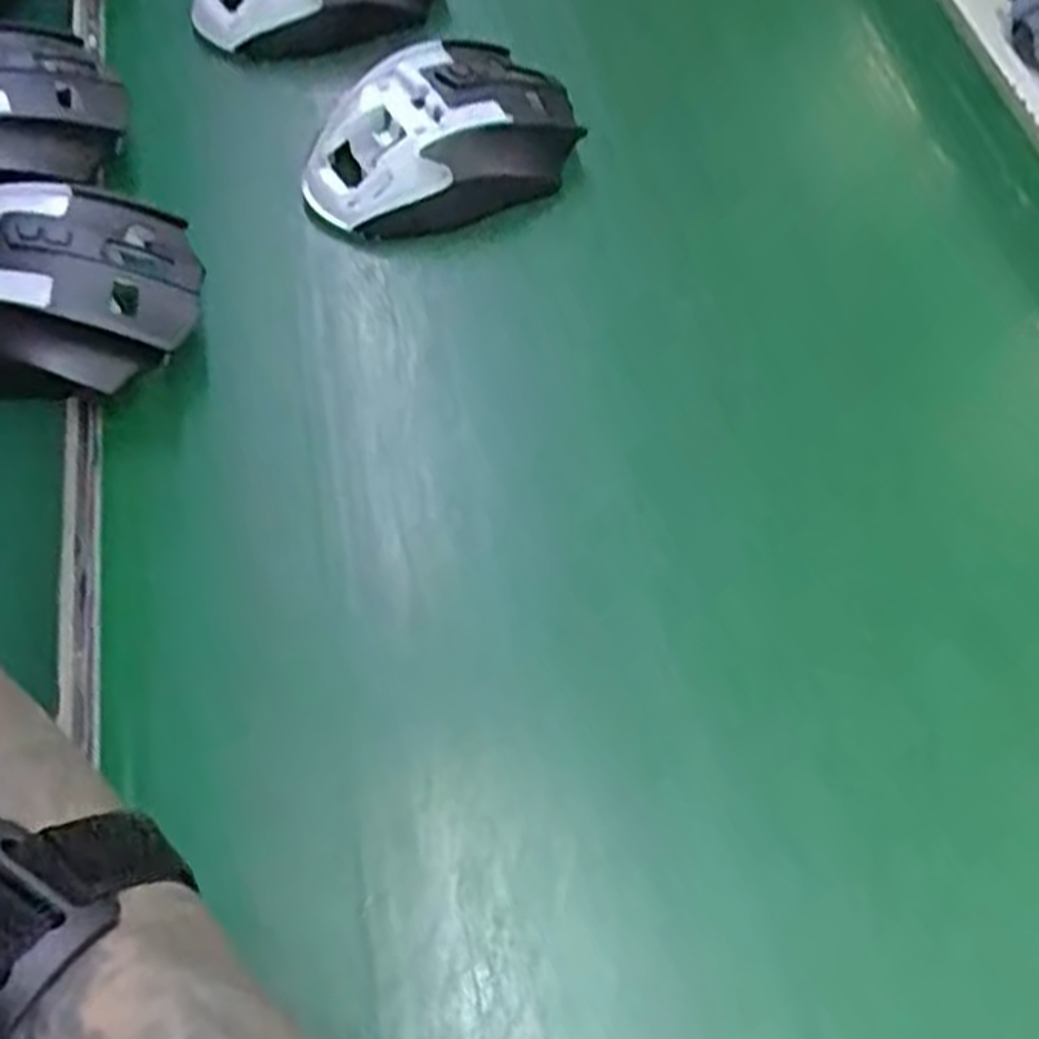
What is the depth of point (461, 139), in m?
0.407
